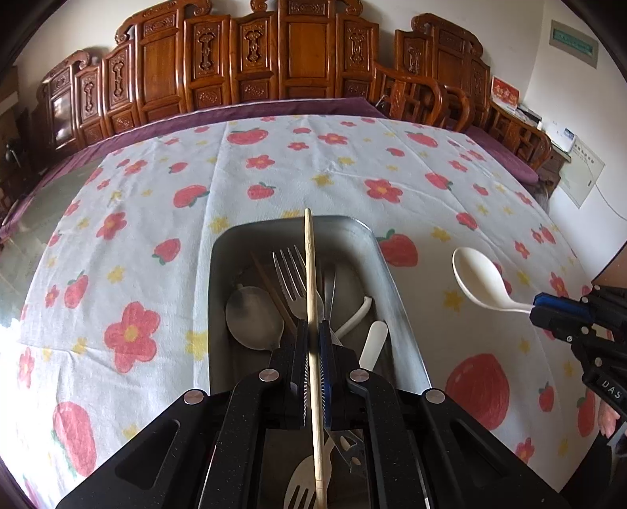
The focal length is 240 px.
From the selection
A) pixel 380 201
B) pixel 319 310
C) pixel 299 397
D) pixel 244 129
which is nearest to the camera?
pixel 299 397

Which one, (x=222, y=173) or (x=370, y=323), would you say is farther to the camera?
(x=222, y=173)

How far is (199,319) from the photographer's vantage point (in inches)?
7.33

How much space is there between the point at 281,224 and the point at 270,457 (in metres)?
0.18

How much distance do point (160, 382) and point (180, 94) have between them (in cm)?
121.4

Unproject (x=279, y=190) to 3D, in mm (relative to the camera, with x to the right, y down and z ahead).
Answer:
(-44, -81, 301)

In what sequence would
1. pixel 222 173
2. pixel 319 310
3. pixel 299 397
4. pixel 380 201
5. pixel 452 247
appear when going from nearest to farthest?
pixel 299 397, pixel 319 310, pixel 452 247, pixel 380 201, pixel 222 173

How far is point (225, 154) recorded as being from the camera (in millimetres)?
366

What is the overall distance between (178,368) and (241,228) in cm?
12.3

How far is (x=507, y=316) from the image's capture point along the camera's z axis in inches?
7.91

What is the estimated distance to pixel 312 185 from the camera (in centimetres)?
31.2

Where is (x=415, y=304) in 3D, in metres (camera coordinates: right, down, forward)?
(0.095, 0.045, 0.208)

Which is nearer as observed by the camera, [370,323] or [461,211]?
[370,323]

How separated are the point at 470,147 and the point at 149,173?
2.439 feet

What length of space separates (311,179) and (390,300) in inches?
8.56

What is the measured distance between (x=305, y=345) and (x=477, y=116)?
5.632 feet

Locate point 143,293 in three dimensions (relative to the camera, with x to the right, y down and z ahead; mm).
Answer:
(-168, 36, 196)

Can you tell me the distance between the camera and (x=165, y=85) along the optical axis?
0.79m

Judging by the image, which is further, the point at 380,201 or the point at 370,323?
the point at 380,201

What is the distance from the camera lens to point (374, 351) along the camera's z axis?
0.15 m

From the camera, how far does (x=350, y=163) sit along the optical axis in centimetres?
35.9

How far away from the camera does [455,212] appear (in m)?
0.31

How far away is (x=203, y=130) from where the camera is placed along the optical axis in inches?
17.50
